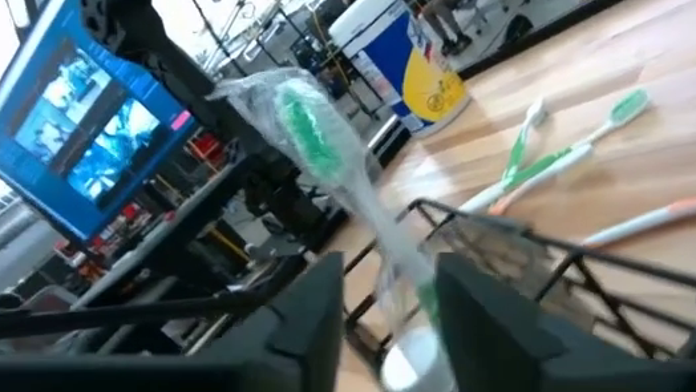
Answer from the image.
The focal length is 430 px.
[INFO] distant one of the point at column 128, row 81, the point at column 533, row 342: The point at column 128, row 81
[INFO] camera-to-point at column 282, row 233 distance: 70 cm
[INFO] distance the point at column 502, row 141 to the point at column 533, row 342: 43 cm
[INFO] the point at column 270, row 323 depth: 7 cm
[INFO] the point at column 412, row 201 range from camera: 52 cm
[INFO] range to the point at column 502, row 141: 47 cm
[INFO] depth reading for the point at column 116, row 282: 103 cm
